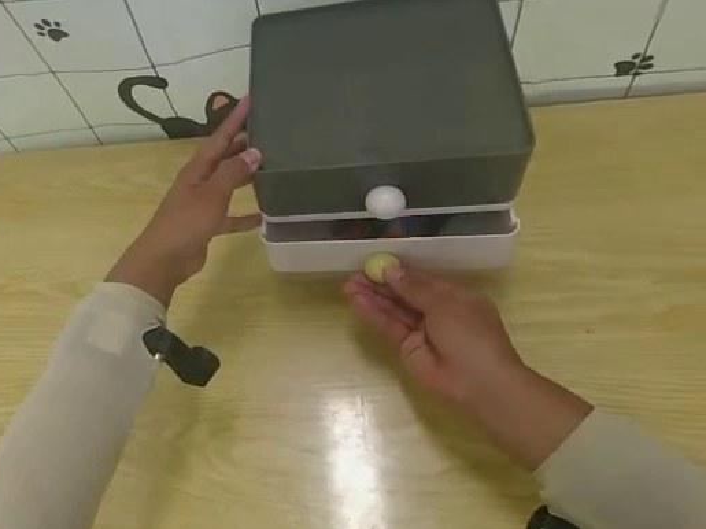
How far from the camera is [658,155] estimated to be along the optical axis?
757 mm

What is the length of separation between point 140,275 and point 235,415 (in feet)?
0.689

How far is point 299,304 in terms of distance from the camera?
0.669 metres

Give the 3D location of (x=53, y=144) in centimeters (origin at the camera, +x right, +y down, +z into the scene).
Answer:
(-37.9, -17.4, 77.6)

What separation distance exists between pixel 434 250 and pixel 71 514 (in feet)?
1.164

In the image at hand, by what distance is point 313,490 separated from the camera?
59.3cm

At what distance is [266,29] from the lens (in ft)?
1.889

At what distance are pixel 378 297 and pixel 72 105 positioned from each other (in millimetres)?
441

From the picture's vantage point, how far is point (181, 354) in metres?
0.474

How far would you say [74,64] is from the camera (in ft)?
2.080

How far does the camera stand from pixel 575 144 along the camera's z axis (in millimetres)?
771

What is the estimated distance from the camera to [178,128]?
0.780 meters

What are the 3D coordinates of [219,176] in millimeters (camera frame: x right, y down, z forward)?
(-96, -73, 479)

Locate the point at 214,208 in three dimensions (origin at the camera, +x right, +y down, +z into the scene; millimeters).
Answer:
(-99, -46, 474)

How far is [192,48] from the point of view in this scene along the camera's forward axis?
64.1cm
